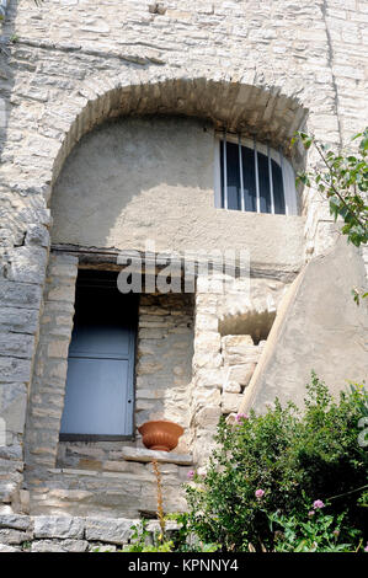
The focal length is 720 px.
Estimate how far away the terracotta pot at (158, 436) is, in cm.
629.7
